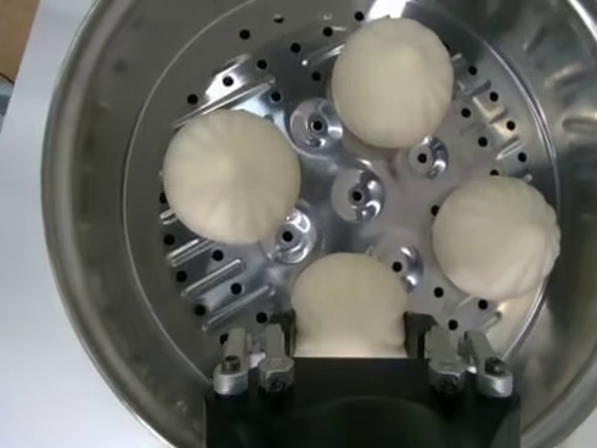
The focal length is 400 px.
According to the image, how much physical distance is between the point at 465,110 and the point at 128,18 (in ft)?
0.68

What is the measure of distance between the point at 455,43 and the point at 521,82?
0.05 m

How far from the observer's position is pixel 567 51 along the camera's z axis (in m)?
0.21

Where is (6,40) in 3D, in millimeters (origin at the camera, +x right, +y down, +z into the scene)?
(-804, -506, 1166)

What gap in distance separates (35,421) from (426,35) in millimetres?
443

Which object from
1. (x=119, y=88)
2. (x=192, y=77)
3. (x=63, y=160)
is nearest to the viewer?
(x=63, y=160)

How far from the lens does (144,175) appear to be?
245mm

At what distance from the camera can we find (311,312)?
0.749 ft

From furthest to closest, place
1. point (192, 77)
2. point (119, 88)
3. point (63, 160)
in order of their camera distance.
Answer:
point (192, 77), point (119, 88), point (63, 160)

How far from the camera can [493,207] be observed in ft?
0.69

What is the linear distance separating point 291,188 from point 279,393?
115 millimetres

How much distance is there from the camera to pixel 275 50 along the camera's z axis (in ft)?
0.85

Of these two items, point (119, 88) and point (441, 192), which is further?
point (441, 192)

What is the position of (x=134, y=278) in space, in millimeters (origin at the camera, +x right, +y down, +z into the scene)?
(-91, 30, 230)

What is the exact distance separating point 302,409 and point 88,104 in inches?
6.47

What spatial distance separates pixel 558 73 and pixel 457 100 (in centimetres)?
6.0

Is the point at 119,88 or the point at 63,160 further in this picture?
the point at 119,88

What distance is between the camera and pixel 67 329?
38.1cm

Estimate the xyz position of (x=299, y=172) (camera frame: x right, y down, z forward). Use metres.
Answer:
(0.001, -0.030, 0.235)

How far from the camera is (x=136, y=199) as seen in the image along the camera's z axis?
0.24 m

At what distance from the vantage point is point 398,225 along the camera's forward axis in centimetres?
25.3

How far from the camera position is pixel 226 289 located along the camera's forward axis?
0.25 m

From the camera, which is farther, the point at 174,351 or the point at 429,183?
the point at 429,183
